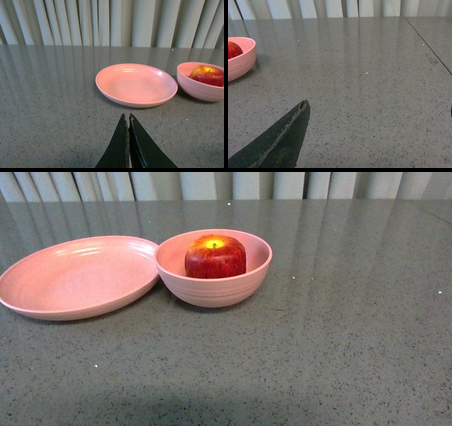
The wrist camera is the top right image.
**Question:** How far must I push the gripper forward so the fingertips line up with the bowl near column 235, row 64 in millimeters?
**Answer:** approximately 192 mm

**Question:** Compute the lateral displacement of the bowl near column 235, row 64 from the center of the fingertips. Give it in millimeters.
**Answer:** left: 233 mm

